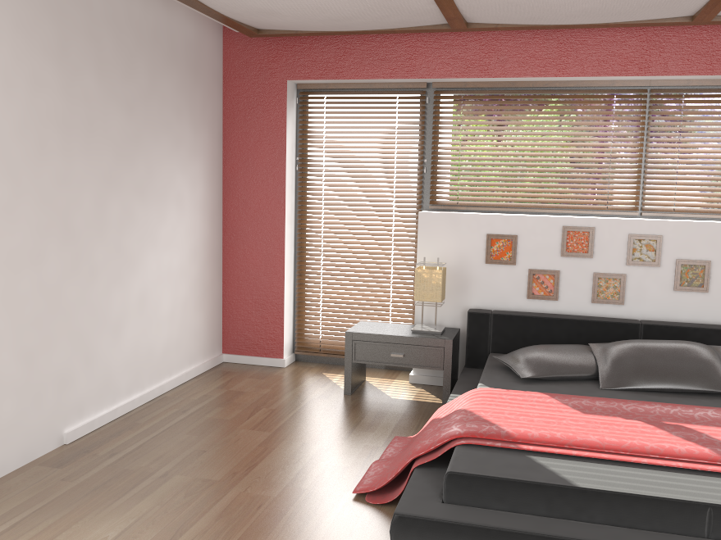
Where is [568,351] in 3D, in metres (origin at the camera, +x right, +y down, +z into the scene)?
(1.20, 0.47, 4.22)

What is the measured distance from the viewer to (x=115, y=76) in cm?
402

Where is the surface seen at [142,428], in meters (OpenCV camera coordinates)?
(-1.21, 0.88, 4.03)

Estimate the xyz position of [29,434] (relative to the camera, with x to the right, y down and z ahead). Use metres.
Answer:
(-1.60, 0.80, 3.49)

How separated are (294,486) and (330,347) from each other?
2266 millimetres

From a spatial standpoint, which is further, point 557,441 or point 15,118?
point 15,118

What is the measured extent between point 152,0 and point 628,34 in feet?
9.67

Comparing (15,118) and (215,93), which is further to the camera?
(215,93)

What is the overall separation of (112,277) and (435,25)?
8.23ft

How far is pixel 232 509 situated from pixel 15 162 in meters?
1.84

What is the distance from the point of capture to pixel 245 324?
5.49m

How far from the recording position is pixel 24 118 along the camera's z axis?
3.35 metres

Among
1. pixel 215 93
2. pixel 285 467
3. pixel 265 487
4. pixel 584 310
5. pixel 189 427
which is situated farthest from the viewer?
pixel 215 93

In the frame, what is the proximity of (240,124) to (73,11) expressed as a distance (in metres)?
1.79

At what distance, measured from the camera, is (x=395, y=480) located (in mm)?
3337

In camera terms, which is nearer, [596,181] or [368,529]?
[368,529]

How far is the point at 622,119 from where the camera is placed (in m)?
4.84

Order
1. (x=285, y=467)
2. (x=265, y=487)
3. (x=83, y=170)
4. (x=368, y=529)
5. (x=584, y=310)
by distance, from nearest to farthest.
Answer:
(x=368, y=529)
(x=265, y=487)
(x=285, y=467)
(x=83, y=170)
(x=584, y=310)

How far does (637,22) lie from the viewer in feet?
14.2

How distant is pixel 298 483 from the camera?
333 centimetres

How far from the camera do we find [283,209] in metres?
5.32

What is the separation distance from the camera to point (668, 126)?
4840 mm

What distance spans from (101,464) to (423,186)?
9.50 ft
